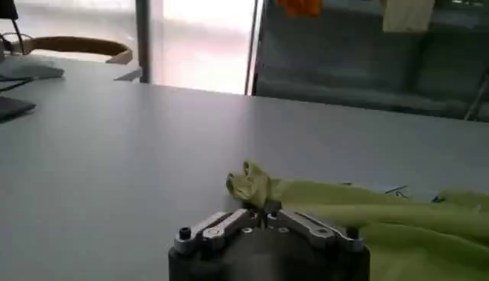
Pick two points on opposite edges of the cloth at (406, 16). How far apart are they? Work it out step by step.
True size ≈ 19.7 cm
Opposite edges: (383, 16), (431, 16)
Apparent size = 431 - 383 = 48 px
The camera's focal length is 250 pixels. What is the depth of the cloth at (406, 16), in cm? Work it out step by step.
Depth = focal length × true size / apparent size = 250 × 19.7 / 48 = 102.6 cm
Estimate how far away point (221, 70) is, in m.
1.68
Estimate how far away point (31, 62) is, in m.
0.52
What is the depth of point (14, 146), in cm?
27.2
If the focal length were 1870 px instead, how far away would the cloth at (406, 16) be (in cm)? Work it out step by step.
Depth = focal length × true size / apparent size = 1870 × 19.7 / 48 = 767.5 cm
